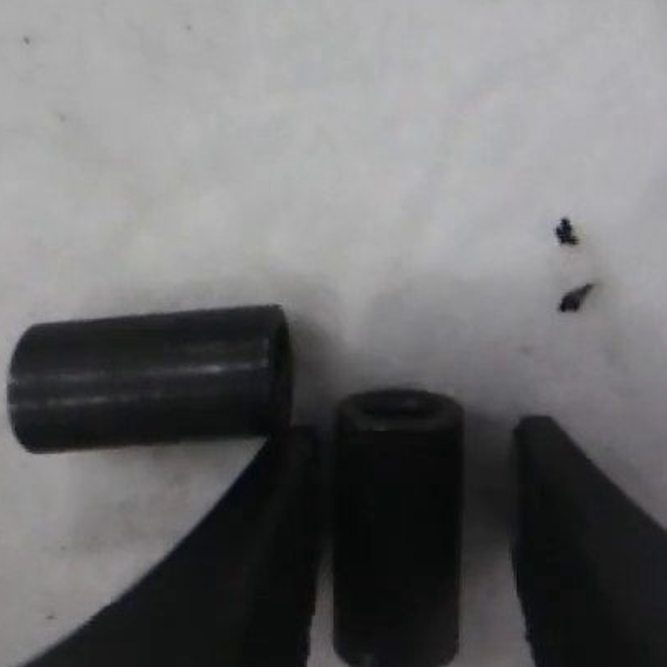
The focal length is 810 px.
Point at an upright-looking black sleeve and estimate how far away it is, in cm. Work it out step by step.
Location: (397, 519)
Edges: (331, 529), (461, 529)
Size in the image = 461 − 331 = 130 px
True size ≈ 1.7 cm
Distance from the camera = focal length × true size / size in the image = 810 × 1.7 / 130 = 10.6 cm
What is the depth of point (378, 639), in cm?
10.7
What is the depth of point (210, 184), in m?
0.115
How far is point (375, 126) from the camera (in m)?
0.116
